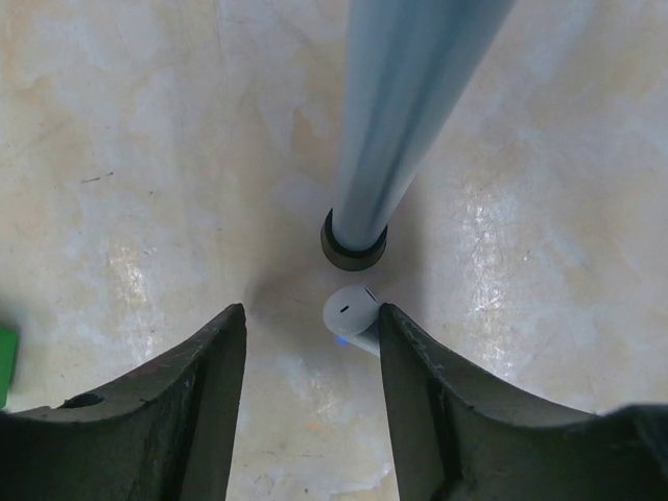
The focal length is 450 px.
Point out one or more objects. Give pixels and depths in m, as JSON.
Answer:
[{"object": "tripod leg", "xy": [404, 104], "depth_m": 0.055}]

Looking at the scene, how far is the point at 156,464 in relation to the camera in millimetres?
64

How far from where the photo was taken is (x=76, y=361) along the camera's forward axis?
0.17 meters

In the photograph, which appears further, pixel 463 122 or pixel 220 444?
pixel 463 122

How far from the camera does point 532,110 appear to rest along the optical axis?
0.14 m

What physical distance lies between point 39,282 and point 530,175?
0.571 ft

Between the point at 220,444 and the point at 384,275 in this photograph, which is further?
the point at 384,275

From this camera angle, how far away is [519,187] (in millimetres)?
141

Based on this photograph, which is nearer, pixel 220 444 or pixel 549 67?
pixel 220 444

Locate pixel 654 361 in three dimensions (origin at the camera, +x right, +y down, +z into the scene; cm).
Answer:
(10.5, 3.6, 14.8)

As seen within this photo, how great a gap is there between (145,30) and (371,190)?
0.11 m

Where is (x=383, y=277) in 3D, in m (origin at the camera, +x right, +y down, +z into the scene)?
(0.016, 0.009, 0.150)

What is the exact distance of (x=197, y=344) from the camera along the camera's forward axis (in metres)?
0.10

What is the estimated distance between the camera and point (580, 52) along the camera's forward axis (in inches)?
5.21

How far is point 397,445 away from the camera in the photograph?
0.11 meters

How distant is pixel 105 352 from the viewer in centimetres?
16.5

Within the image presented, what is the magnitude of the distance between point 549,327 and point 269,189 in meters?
0.10

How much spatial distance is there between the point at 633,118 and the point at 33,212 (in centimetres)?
19.9
